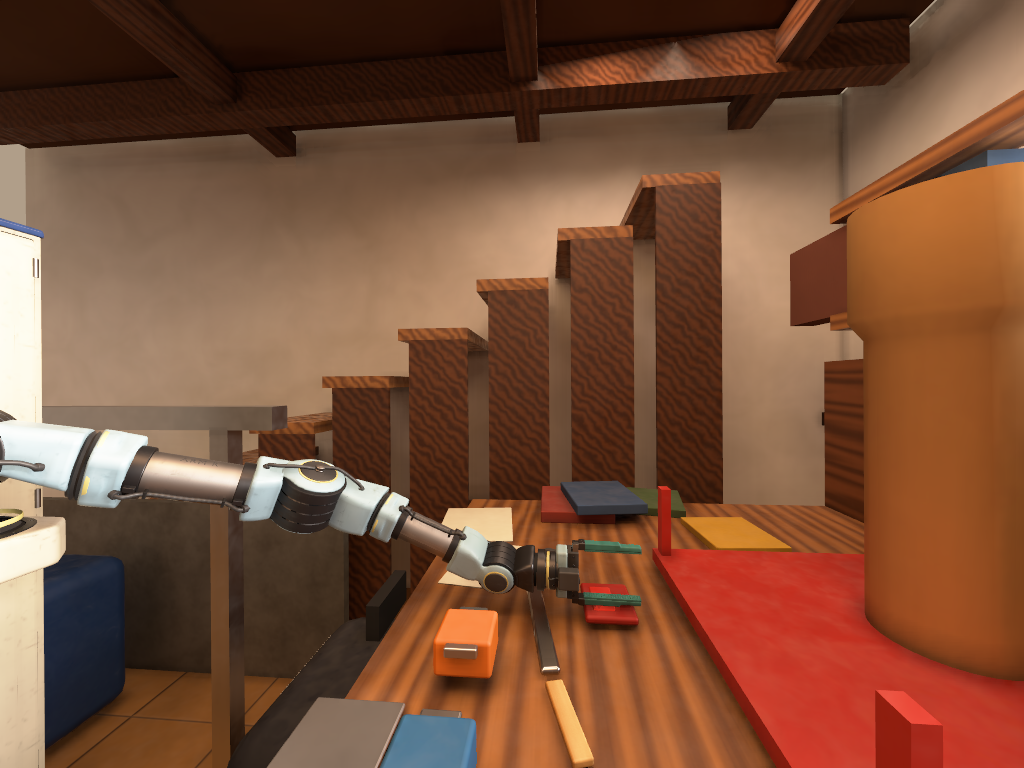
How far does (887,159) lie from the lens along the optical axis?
1.82 metres

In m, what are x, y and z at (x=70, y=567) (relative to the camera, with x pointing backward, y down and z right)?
(-1.394, 0.643, -1.547)

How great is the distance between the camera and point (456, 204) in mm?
2280

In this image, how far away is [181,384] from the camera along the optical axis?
2.44m

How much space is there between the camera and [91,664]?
138.9cm

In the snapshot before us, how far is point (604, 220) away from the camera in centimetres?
220.6

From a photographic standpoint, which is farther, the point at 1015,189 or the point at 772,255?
the point at 772,255

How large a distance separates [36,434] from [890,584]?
45.84 inches

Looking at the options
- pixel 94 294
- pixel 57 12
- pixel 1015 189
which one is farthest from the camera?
pixel 94 294

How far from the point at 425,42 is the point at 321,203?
106.5cm

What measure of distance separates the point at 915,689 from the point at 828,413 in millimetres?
1034

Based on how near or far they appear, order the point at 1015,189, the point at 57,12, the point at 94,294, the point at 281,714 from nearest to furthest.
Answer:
the point at 1015,189 < the point at 281,714 < the point at 57,12 < the point at 94,294

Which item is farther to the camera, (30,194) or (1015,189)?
(30,194)

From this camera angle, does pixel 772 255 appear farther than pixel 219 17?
Yes

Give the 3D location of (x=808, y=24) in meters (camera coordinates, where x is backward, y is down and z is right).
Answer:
(-1.466, -1.325, 1.093)

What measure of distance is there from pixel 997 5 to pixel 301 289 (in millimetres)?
3180

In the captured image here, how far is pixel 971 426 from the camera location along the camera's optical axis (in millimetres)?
515

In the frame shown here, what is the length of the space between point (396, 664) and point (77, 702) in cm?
163.9

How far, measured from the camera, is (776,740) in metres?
0.42

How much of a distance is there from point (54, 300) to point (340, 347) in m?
1.91

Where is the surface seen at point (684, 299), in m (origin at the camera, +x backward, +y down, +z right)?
(-1.580, -0.336, 0.685)

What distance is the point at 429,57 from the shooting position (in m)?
1.77

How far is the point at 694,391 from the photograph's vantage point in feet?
5.18
